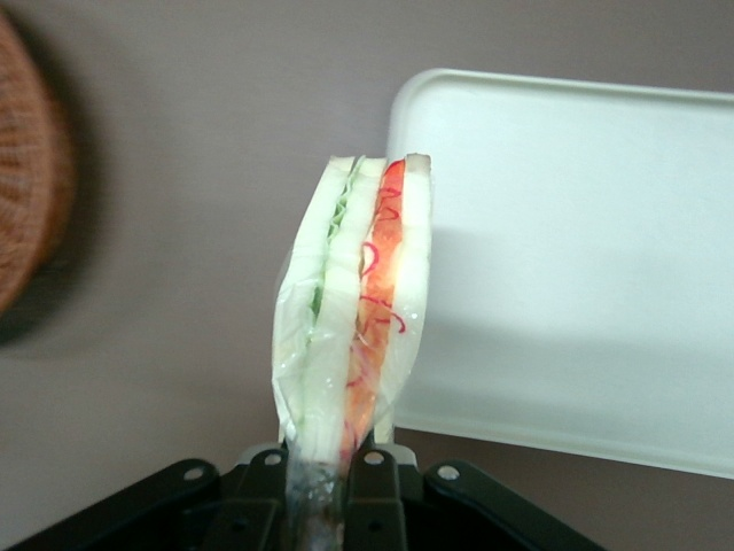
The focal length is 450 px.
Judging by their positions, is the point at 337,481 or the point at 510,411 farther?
the point at 510,411

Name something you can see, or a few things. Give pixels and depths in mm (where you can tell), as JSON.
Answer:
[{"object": "sandwich", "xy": [356, 303], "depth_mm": 135}, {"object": "basket", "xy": [28, 194]}, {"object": "tray", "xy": [574, 264], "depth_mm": 320}]

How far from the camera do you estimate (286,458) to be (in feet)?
0.386

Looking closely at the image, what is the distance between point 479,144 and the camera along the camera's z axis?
1.038ft

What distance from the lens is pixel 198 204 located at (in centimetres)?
34.8

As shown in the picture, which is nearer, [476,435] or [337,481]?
[337,481]

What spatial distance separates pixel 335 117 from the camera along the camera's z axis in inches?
12.92

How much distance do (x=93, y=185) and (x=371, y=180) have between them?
28.9 centimetres

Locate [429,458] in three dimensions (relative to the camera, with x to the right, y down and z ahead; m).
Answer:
(0.047, 0.141, 0.353)

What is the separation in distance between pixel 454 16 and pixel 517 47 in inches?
1.93

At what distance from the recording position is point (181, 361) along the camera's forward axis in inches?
14.46

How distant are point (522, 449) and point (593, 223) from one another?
0.585ft

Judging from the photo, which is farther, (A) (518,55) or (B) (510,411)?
(B) (510,411)

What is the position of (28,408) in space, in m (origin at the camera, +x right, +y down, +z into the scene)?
(-0.301, 0.112, 0.390)

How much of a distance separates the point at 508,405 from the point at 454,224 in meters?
0.144

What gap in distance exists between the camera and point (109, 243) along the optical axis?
0.360 m

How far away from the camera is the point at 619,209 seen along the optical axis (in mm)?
311

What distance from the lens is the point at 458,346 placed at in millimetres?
336
